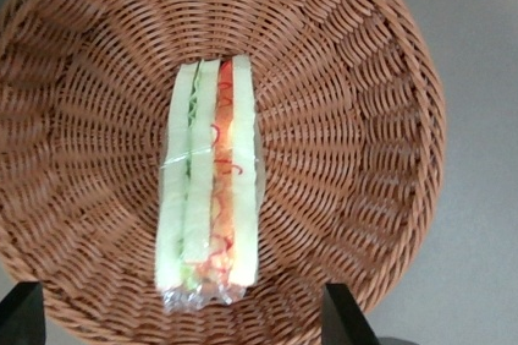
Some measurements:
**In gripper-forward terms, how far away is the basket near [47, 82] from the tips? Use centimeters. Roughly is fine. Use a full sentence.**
Ignoring sideways offset, the basket near [47, 82] is ahead of the fingertips along the tool axis by 17 cm.

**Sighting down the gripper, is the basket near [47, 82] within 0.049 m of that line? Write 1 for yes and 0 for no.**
0

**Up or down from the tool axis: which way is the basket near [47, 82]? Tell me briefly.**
Shift up.

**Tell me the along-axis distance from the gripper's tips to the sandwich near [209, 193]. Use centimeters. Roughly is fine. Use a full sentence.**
Looking down the gripper's axis, the fingertips are behind the sandwich near [209, 193] by 8 cm.

